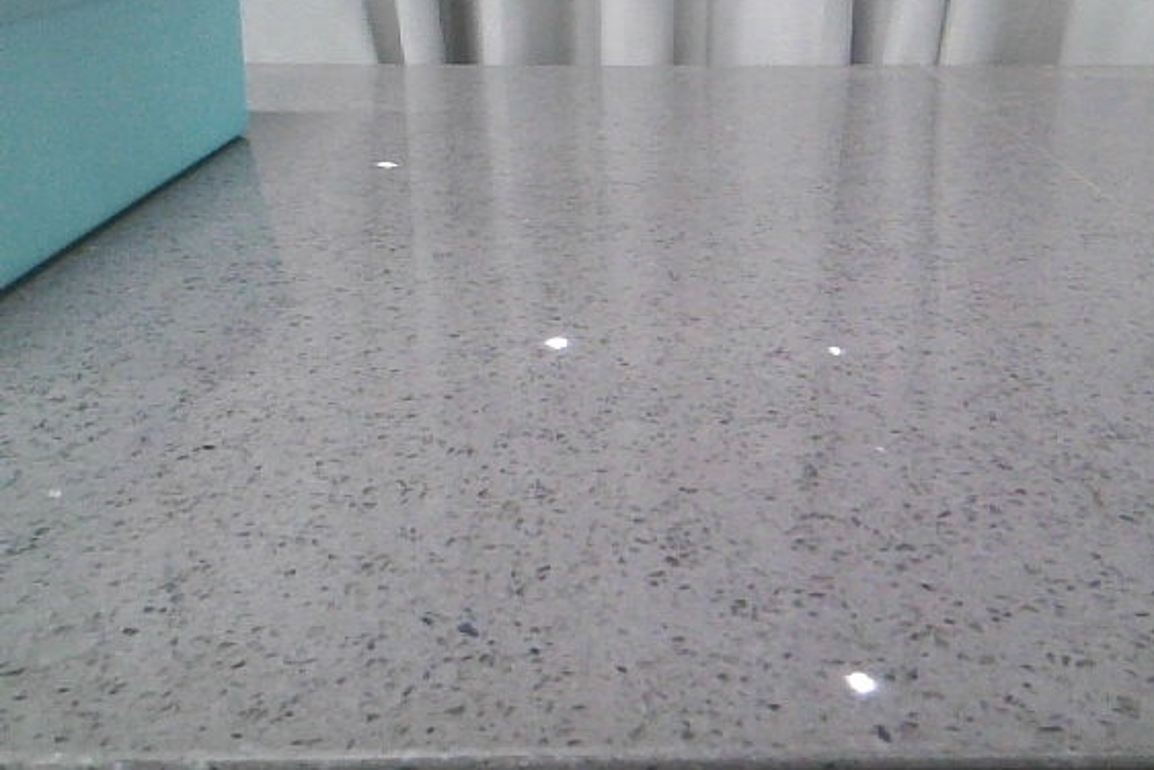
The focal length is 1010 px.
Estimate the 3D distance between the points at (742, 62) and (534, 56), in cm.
16.0
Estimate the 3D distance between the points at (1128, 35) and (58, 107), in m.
0.730
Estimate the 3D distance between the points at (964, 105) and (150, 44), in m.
0.560
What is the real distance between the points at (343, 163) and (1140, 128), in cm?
62.4
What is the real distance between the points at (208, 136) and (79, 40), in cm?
11.5
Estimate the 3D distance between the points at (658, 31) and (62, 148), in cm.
46.3
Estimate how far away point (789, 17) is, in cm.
73.9
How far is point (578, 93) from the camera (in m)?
0.869
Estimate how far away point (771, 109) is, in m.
0.770
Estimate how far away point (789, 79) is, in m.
0.753
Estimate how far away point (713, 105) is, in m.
0.822
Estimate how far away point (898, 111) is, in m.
0.764
